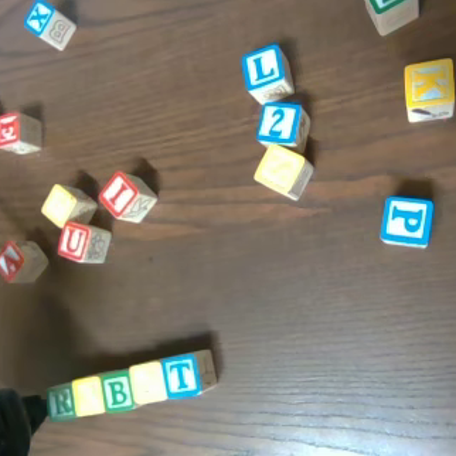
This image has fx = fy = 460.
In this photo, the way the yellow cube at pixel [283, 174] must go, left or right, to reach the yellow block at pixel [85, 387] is left.
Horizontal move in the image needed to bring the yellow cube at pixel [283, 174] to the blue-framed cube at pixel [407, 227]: right.
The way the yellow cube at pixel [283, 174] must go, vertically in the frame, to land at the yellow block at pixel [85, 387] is down.
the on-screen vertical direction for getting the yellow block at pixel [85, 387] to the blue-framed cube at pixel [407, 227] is up
